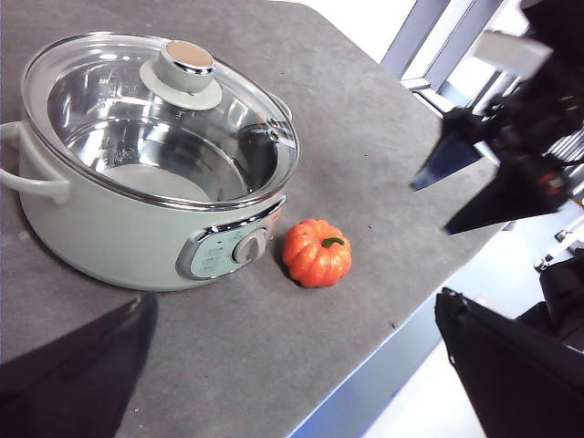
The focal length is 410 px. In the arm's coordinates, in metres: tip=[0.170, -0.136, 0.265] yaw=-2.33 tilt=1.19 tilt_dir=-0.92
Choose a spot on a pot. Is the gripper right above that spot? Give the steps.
Pot: at (137, 219)
Spot straight below the gripper: below the image
Gap right in the image ≈ -0.074 m
Gap up in the image ≈ 0.149 m
Image right, in the arm's axes = (cos(yaw), sin(yaw)) = (cos(-2.33), sin(-2.33)) = (-0.688, -0.725)
Image up, in the arm's axes = (-sin(yaw), cos(yaw)) = (0.725, -0.688)
Move = gap right × image right + gap up × image up = -0.074 × (-0.688, -0.725) + 0.149 × (0.725, -0.688) = (0.159, -0.049) m
New position = tip + move = (0.170, -0.136) + (0.159, -0.049) = (0.329, -0.185) m
Distance to move = √(0.159² + (-0.049)²) = 0.166 m
Lined up (within 0.02 m)? 0.166 ≥ 0.02, so no
